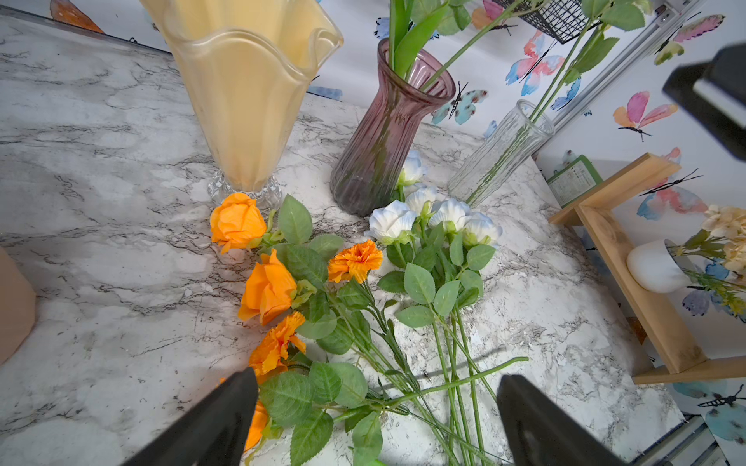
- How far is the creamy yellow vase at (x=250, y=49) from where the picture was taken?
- 17.6 cm
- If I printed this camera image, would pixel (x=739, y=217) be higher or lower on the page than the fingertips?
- Higher
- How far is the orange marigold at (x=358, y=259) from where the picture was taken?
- 30.5 cm
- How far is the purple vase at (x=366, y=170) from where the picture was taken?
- 36.6 cm
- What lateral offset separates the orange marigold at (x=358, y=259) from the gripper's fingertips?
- Left by 2.1 cm
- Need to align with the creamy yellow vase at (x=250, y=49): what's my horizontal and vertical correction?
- Left by 8.5 cm, then up by 11.4 cm
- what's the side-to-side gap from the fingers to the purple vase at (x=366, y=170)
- Left by 1.4 cm
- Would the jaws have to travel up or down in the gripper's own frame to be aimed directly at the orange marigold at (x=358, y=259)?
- Down
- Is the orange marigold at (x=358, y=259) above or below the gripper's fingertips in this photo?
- Above
